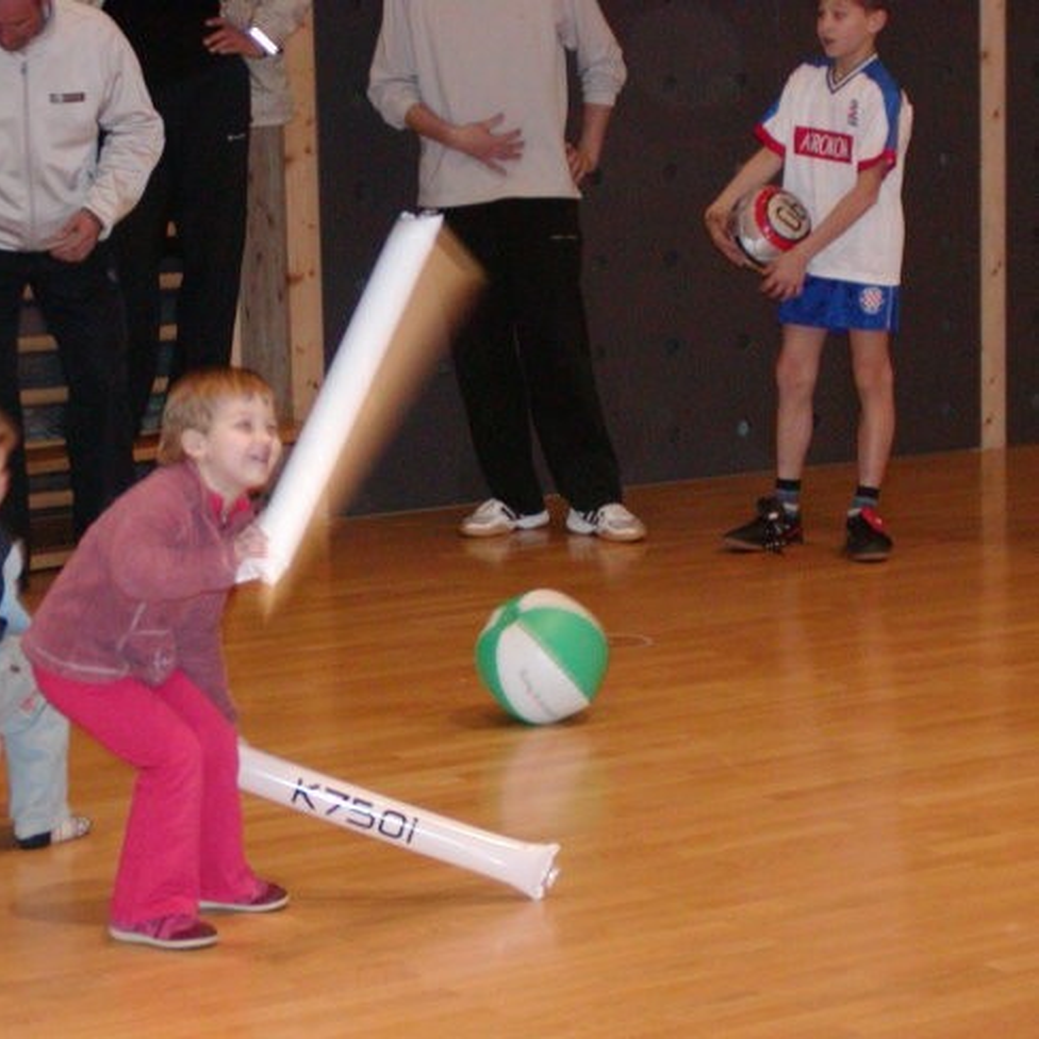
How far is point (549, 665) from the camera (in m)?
7.648
